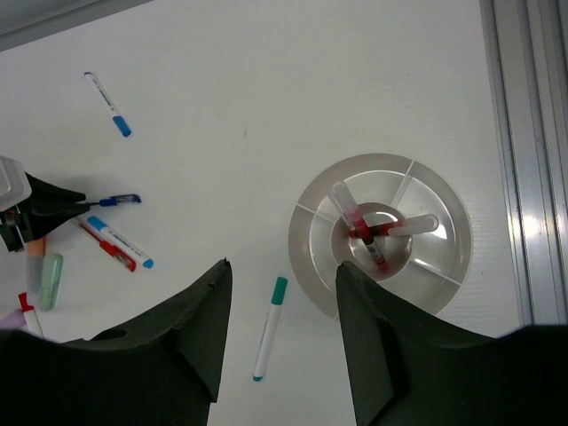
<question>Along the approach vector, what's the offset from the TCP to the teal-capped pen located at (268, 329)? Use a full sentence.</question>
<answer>The approach-axis offset between the TCP and the teal-capped pen located at (268, 329) is 85 millimeters.</answer>
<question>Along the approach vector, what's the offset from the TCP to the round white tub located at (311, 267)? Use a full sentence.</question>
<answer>The approach-axis offset between the TCP and the round white tub located at (311, 267) is 88 millimeters.</answer>
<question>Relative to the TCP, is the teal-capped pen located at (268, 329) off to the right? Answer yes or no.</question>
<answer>No.</answer>
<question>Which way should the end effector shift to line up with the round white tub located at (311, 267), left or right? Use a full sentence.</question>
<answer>To center on the round white tub located at (311, 267), the arm must translate right.</answer>
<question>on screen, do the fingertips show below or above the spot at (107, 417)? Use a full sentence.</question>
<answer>The fingertips appear above the spot at (107, 417) in the picture.</answer>
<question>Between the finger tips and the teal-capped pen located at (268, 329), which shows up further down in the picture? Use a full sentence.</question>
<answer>The teal-capped pen located at (268, 329) is further down in the picture.</answer>
